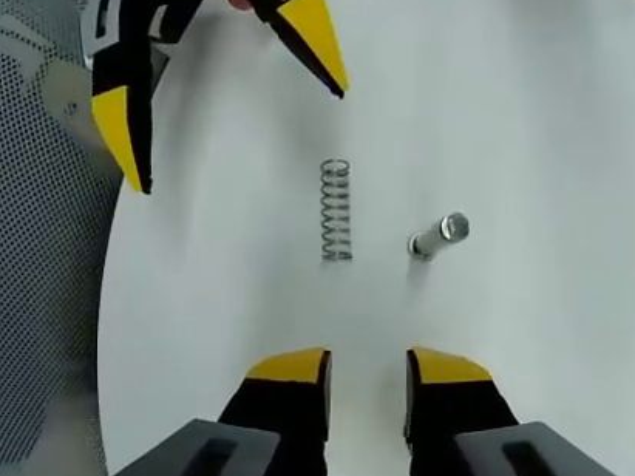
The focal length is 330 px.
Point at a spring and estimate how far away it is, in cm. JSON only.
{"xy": [336, 200], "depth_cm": 17.6}
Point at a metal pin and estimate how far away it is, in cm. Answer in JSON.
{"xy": [448, 231], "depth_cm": 11.4}
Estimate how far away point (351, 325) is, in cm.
16.0
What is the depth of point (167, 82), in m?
0.20
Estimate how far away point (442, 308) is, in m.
0.16
